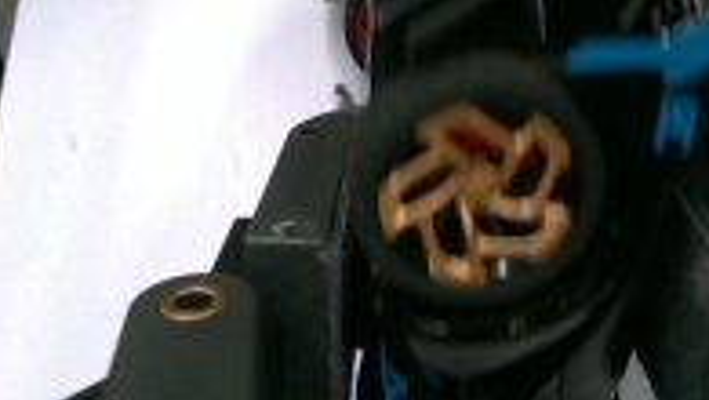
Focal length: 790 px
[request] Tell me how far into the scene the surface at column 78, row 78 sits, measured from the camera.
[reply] ~9.2 inches
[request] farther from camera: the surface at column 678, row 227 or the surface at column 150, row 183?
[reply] the surface at column 150, row 183
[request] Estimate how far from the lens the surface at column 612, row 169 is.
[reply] ~3.1 inches
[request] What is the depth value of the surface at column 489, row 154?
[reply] ~3.1 inches
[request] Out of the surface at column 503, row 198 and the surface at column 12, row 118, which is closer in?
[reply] the surface at column 503, row 198
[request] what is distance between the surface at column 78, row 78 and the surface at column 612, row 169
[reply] ~7.5 inches
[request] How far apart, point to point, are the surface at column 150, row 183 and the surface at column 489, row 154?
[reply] ~6.1 inches
